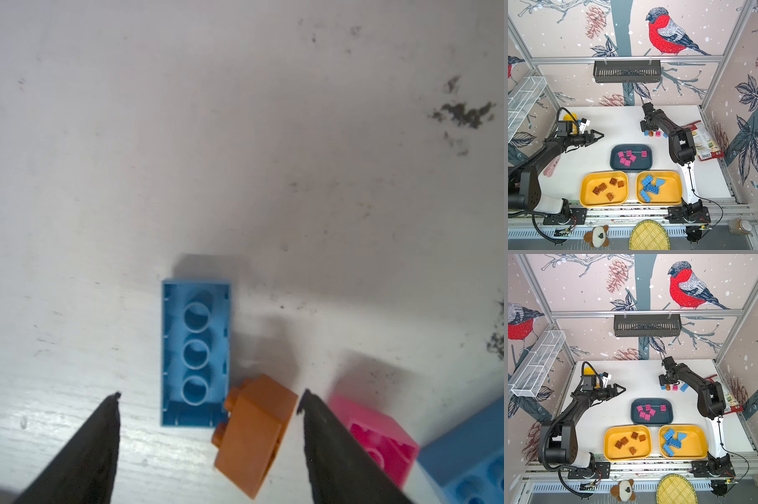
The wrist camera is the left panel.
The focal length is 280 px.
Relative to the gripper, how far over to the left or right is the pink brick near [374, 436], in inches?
right: 2.8 in
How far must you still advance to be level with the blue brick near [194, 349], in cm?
roughly 3.6 cm
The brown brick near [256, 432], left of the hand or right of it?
right
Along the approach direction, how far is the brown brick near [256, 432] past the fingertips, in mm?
roughly 9 mm
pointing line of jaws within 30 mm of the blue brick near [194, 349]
yes
